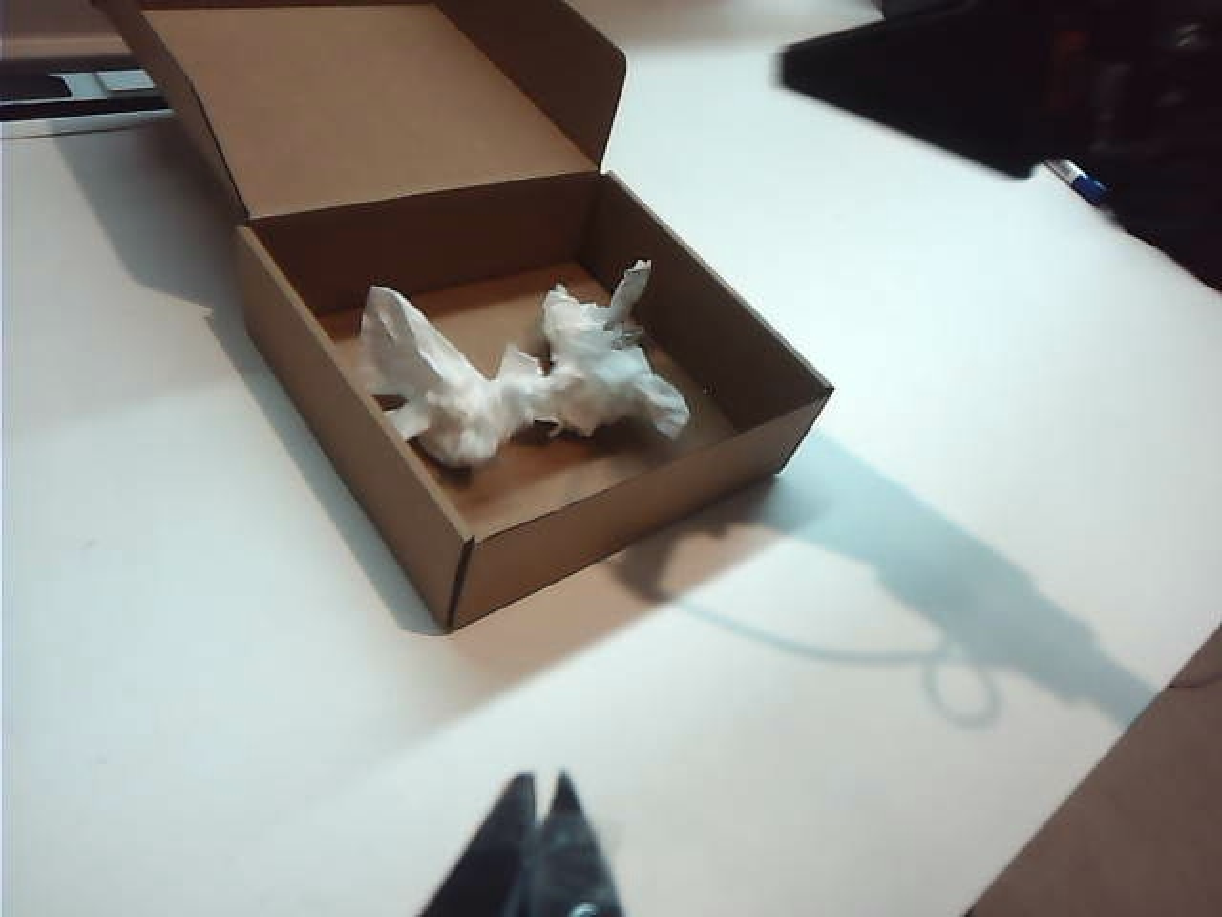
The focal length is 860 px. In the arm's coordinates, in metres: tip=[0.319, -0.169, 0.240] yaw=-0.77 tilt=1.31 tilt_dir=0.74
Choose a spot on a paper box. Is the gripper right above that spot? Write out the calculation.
Paper box: at (631, 488)
Spot straight below the gripper: below the picture
Offset right in the picture ~ 0.045 m
Offset up in the picture ~ 0.196 m
Picture right, in the arm's axes = (cos(yaw), sin(yaw)) = (cos(-0.77), sin(-0.77)) = (0.718, -0.696)
Picture up, in the arm's axes = (-sin(yaw), cos(yaw)) = (0.696, 0.718)
Move = offset right * picture right + offset up * picture up = 0.045 * (0.718, -0.696) + 0.196 * (0.696, 0.718) = (0.169, 0.109) m
New position = tip + move = (0.319, -0.169) + (0.169, 0.109) = (0.488, -0.060) m
Distance to move = sqrt(0.169**2 + 0.109**2) = 0.201 m
Lined up (within 0.02 m)? 0.201 >= 0.02, so no
